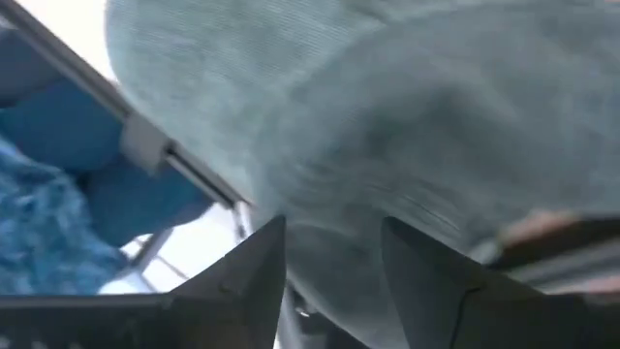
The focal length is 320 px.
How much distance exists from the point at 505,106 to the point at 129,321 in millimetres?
130

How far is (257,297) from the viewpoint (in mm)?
65

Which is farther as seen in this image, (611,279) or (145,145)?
(145,145)

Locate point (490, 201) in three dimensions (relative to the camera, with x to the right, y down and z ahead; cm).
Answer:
(7.7, 1.0, 13.1)

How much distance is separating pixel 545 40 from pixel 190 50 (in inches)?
5.01

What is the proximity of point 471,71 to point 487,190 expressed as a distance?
51 millimetres

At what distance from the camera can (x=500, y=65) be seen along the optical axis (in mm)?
109

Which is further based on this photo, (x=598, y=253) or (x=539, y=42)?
(x=598, y=253)

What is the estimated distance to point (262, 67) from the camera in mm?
119

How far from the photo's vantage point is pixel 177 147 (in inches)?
8.01

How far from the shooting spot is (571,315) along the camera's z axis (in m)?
0.040

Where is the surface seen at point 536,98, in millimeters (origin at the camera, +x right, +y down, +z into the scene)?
(84, -29, 114)

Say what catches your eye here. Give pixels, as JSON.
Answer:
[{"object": "hat", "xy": [388, 97]}]

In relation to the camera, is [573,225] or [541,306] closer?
[541,306]

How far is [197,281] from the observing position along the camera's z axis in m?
0.062

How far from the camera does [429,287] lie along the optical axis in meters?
0.074

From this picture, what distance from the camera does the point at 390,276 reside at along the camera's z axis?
3.84 inches
